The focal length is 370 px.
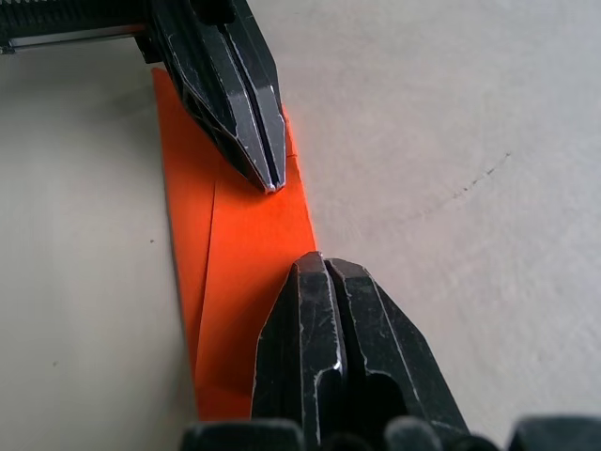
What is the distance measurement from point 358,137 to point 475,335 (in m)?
0.07

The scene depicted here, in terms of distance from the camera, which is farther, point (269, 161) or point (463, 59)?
point (463, 59)

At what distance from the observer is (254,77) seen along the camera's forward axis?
113mm

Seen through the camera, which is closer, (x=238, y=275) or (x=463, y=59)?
(x=238, y=275)

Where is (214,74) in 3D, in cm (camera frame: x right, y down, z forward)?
(-2.6, -4.4, 10.9)

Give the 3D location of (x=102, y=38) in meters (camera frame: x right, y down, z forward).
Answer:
(-0.066, -0.062, 0.121)

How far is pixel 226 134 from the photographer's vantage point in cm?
11.2

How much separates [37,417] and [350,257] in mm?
88

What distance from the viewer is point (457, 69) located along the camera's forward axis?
14.2 cm

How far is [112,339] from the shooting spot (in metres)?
0.10

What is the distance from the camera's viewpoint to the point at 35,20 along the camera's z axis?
0.361ft

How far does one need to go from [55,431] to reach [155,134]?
0.10m

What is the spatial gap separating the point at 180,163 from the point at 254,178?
0.101ft

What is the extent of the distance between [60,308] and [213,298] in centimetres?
4.3

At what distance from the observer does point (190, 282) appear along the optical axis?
10.5 centimetres

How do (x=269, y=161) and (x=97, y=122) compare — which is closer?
(x=269, y=161)

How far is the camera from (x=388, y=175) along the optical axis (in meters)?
0.12

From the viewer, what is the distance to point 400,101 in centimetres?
13.5

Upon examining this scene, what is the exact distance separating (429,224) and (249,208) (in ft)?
0.18

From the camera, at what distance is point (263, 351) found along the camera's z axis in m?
0.07

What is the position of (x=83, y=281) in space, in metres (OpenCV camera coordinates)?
(-0.062, 0.017, 0.105)
